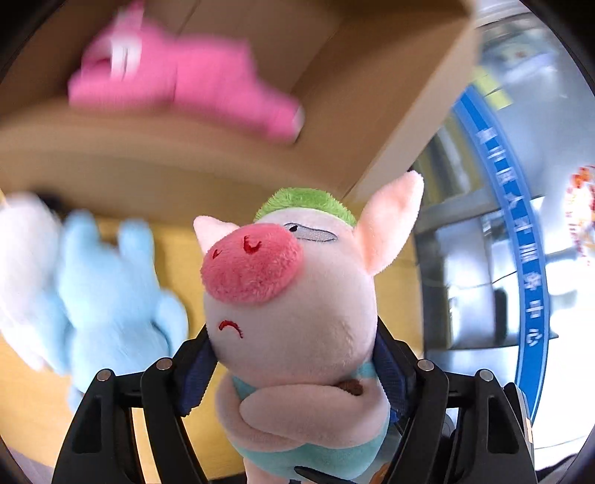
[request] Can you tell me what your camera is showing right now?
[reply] My gripper is holding a plush pig above a table, with a cardboard box and a few other soft toys nearby.
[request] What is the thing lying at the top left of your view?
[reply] A bright pink plush toy
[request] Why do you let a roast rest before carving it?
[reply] Resting lets the juices settle back through the meat, so less runs out when it is cut.
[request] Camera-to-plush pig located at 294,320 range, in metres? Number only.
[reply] 0.085
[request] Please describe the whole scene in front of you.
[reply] A plush pig with folded arms and a green top on its head is between the two black jaws of my gripper. Behind it is an open cardboard box with a bright pink toy inside, and a light blue plush and a white one lie on the yellowish tabletop to the left. On the right, a blue strip with white writing curves past a bright, reflective background.
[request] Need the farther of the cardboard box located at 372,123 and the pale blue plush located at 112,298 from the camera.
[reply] cardboard box
